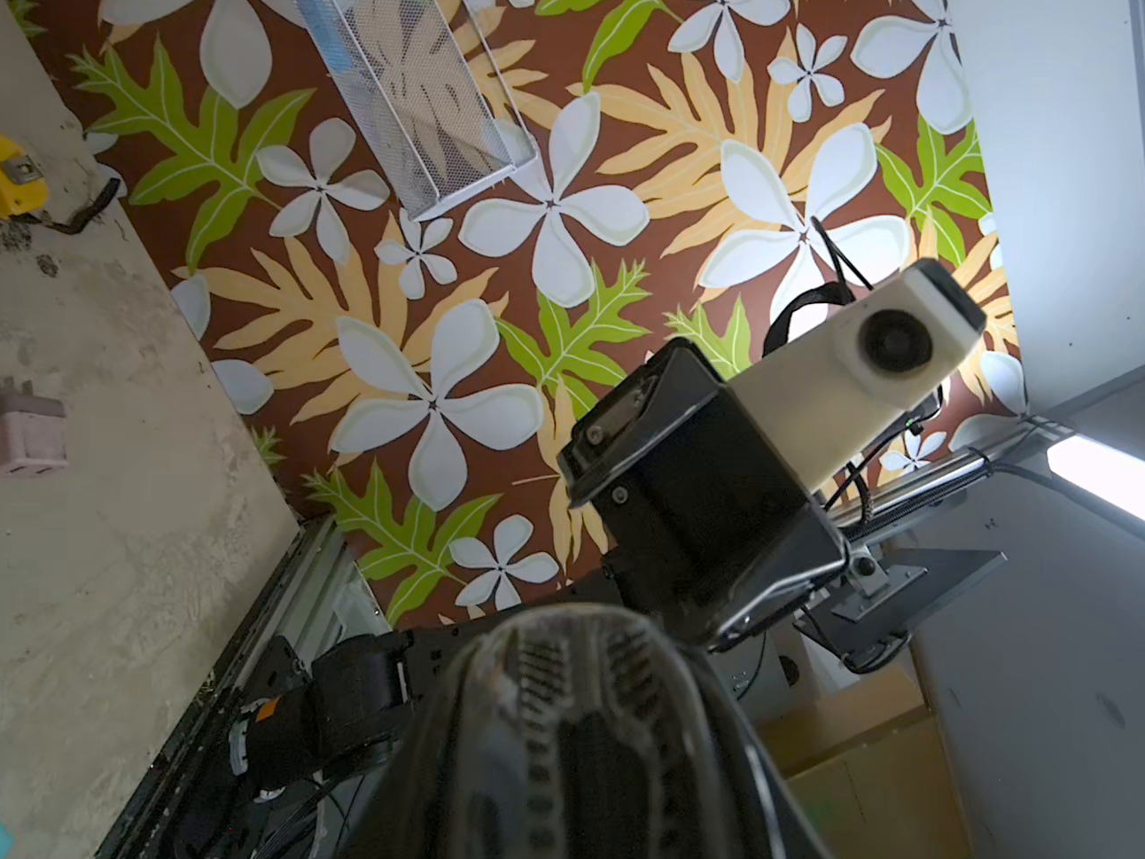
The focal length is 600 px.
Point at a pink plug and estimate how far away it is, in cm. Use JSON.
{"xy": [20, 435], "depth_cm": 38.3}
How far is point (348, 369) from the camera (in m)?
0.736
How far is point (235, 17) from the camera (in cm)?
64.7
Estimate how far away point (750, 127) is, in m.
0.710
